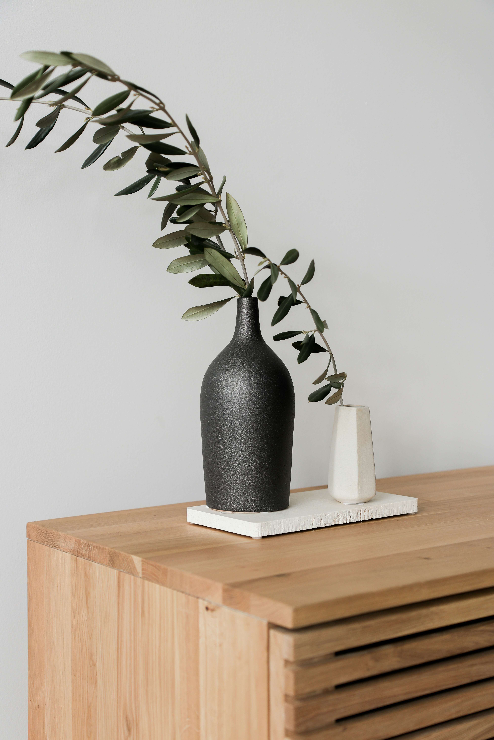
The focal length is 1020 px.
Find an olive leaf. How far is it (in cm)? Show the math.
Pixel: (190, 197)
Edge pixels: (153, 198), (217, 196)
Apparent size = sqrt((217 - 153)**2 + (198 - 196)**2) = 64 px
Actual size ~ 7.4 cm
Depth = focal length * actual size / apparent size = 1020 * 7.4 / 64 = 117.9 cm
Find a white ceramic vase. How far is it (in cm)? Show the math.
Pixel: (352, 456)
Edge pixels: (352, 405), (352, 503)
Apparent size = 503 - 405 = 98 px
Actual size ~ 11.9 cm
Depth = focal length * actual size / apparent size = 1020 * 11.9 / 98 = 123.9 cm
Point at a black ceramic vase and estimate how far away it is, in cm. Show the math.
Pixel: (246, 421)
Edge pixels: (246, 298), (246, 510)
Apparent size = 510 - 298 = 212 px
Actual size ~ 24.7 cm
Depth = focal length * actual size / apparent size = 1020 * 24.7 / 212 = 118.8 cm
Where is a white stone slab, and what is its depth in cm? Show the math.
Pixel: (302, 513)
Edge pixels: (187, 519), (415, 504)
Apparent size = sqrt((415 - 187)**2 + (519 - 504)**2) = 228 px
Actual size ~ 26.8 cm
Depth = focal length * actual size / apparent size = 1020 * 26.8 / 228 = 119.9 cm
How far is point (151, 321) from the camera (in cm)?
142.6
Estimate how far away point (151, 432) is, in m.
1.431
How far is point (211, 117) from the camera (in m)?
1.483
